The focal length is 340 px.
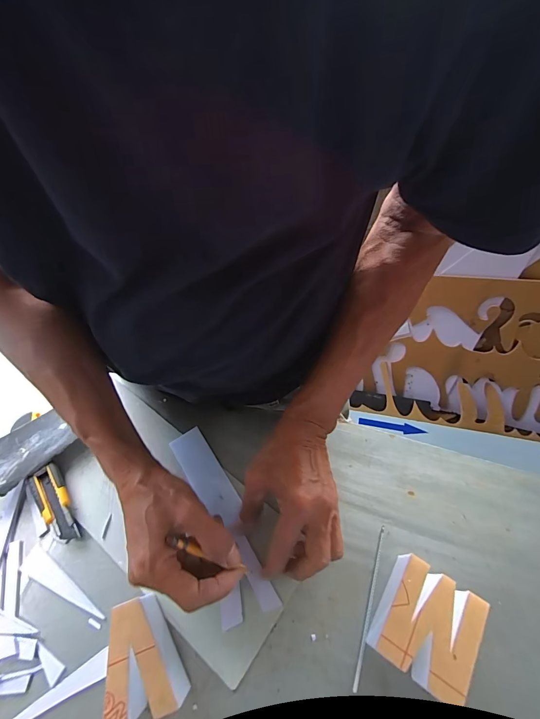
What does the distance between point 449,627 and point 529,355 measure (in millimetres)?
989

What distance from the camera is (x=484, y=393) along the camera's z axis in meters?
1.13

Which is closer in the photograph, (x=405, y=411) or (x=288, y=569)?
(x=288, y=569)

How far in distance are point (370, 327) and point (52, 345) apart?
0.29 m

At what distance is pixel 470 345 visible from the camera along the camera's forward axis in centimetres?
105.7

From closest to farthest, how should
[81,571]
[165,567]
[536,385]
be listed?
1. [165,567]
2. [81,571]
3. [536,385]

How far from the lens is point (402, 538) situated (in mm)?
358

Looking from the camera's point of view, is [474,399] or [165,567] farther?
[474,399]

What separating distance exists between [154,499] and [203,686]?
0.18 metres

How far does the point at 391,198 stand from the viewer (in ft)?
1.04

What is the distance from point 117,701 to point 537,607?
1.255 ft

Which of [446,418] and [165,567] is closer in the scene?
[165,567]

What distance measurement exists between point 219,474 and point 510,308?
0.95m

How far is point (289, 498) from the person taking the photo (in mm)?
307

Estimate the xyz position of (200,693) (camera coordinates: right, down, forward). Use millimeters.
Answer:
(-61, 293, 300)

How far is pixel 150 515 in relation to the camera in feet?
0.91

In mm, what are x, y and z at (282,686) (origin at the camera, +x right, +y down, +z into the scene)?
(11, 290, 303)

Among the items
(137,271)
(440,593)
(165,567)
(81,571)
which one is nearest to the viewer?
(137,271)

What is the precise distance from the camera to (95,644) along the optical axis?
320mm

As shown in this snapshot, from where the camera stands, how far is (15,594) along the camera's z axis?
0.34 m

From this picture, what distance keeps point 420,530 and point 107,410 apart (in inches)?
13.43

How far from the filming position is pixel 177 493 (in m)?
0.29

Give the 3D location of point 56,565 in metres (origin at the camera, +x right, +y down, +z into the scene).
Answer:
(-0.219, 0.212, 0.351)
